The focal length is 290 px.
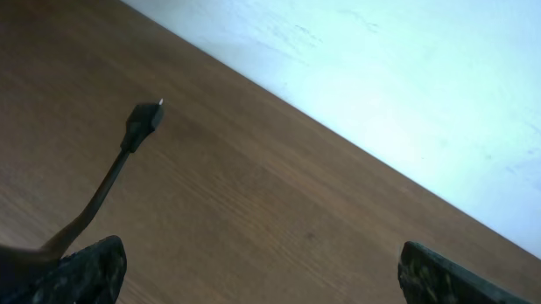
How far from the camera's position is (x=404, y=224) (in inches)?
17.81

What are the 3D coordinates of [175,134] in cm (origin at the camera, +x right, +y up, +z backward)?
(-15.4, 2.8, -45.6)

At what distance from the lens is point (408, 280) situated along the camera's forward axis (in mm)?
90

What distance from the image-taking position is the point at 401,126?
44.7 cm

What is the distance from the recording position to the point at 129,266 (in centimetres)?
34.1

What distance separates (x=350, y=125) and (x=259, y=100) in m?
0.172

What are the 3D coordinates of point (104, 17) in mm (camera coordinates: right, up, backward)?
(-345, 279, -575)

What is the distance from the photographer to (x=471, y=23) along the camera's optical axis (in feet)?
1.035

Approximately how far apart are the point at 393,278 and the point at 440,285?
0.379 meters

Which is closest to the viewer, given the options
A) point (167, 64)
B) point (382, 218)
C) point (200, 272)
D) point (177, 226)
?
point (200, 272)

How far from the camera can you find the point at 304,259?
0.390 metres

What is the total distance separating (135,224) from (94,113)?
205 millimetres

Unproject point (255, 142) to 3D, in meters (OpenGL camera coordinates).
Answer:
(-0.026, 0.016, -0.479)

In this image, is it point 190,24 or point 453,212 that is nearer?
point 453,212

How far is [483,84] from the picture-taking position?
0.348 meters

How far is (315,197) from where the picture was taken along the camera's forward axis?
0.445 meters

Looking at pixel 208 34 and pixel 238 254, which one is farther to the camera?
pixel 208 34

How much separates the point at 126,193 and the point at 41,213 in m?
0.100

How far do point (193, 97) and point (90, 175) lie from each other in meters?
0.208

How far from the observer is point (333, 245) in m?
0.408

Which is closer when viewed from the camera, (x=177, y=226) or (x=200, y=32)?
(x=177, y=226)

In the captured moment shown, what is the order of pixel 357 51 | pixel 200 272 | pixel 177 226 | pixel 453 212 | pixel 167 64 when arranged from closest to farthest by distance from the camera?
1. pixel 200 272
2. pixel 177 226
3. pixel 357 51
4. pixel 453 212
5. pixel 167 64

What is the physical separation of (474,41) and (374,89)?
135 mm
